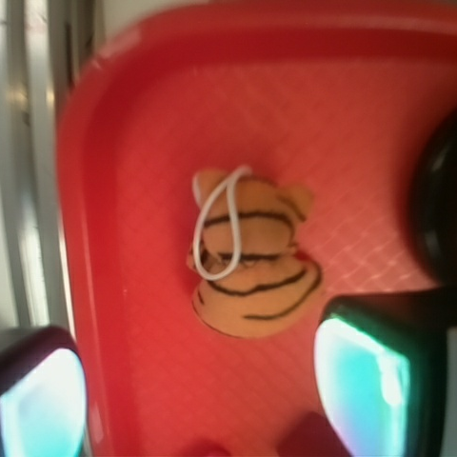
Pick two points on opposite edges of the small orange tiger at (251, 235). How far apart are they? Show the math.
Physical size ≈ 5.2 cm
Opposite edges: (246, 167), (260, 337)
Size in the image = √((260 − 246)² + (337 − 167)²) = 171 px
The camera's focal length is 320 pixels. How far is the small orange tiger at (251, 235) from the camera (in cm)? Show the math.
Distance = focal length × physical size / size in the image = 320 × 5.2 / 171 = 9.7 cm
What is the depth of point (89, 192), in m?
0.119
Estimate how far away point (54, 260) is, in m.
0.132
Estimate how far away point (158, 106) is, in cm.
12.1
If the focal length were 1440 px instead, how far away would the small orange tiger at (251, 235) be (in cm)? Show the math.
Distance = focal length × physical size / size in the image = 1440 × 5.2 / 171 = 43.8 cm
